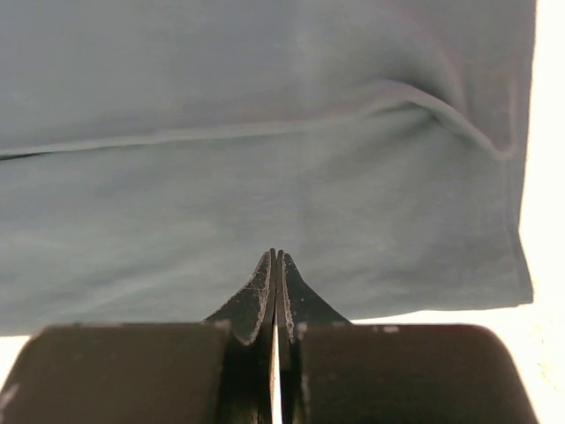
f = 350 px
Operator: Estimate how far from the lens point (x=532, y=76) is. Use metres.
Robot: 0.187 m
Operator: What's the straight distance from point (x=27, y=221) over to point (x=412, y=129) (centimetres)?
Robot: 23.6 cm
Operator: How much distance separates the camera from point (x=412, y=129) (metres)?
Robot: 0.194 m
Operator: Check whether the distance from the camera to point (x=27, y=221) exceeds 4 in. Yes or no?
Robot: yes
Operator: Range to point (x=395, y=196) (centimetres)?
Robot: 20.3 cm
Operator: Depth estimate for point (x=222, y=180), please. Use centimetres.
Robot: 20.2 cm
